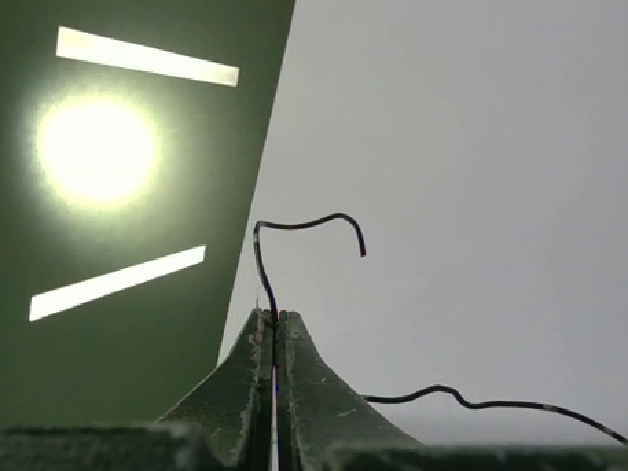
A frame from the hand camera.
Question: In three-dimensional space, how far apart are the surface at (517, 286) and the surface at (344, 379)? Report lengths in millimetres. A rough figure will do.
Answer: Approx. 631 mm.

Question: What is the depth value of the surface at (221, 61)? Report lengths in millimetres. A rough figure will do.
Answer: Approx. 961 mm.

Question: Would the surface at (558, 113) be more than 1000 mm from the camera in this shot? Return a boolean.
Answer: False

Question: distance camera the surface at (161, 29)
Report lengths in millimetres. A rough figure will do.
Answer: Approx. 991 mm.

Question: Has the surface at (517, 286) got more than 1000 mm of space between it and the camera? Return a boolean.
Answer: False

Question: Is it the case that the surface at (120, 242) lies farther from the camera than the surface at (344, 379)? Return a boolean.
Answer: True

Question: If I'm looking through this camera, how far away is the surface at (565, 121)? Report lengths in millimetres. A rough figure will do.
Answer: Approx. 641 mm.

